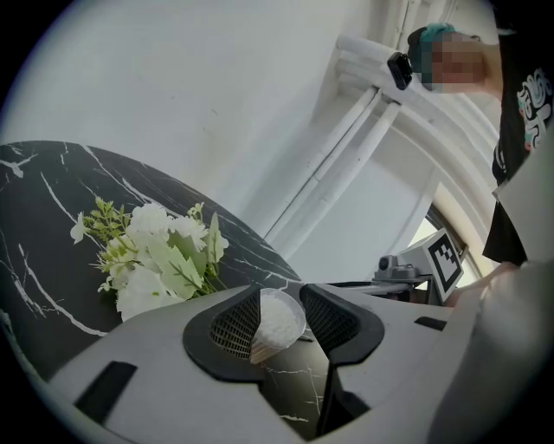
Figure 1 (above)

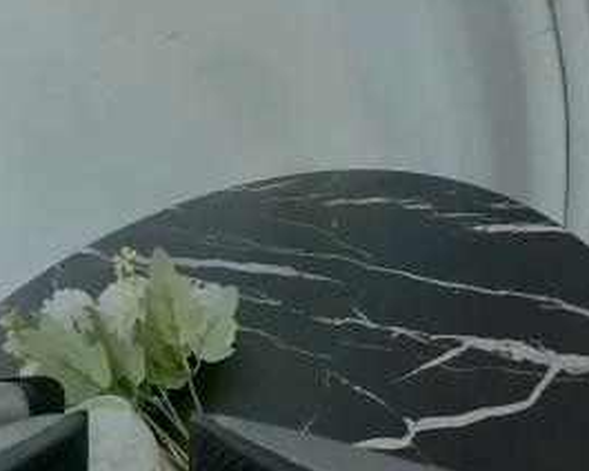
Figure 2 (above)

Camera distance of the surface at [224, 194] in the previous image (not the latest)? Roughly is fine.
72 cm
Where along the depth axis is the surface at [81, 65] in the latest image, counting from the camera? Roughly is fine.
47 cm
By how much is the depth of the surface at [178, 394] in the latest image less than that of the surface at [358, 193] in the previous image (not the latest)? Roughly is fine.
58 cm
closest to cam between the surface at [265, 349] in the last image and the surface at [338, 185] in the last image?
The surface at [265, 349] in the last image
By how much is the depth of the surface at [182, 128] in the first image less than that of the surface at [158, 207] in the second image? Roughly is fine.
27 cm
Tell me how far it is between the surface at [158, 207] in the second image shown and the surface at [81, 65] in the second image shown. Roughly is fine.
30 cm
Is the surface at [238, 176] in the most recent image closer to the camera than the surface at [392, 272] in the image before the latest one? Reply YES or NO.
NO
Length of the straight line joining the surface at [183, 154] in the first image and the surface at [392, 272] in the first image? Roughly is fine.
65 cm
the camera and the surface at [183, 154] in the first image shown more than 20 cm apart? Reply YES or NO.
YES
